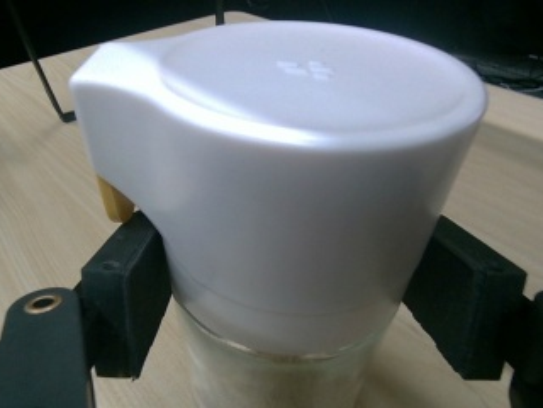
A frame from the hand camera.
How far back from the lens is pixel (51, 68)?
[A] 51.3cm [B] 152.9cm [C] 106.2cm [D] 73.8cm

A

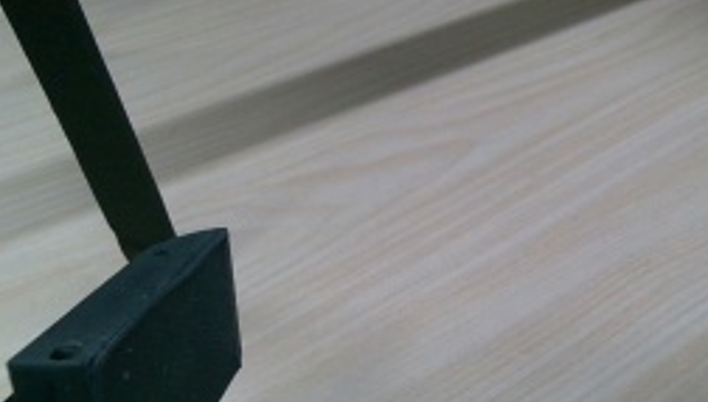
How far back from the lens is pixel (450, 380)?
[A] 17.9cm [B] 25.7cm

A

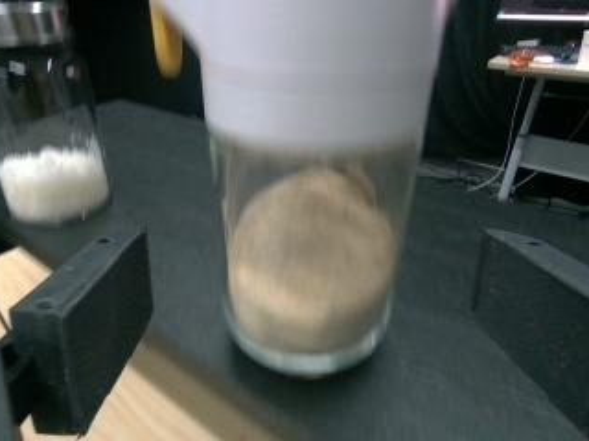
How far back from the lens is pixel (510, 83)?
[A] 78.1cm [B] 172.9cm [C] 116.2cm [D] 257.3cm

B

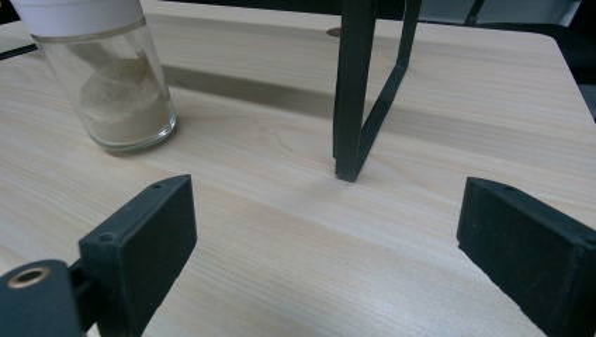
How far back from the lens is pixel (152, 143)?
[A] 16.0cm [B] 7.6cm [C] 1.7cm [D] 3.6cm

A

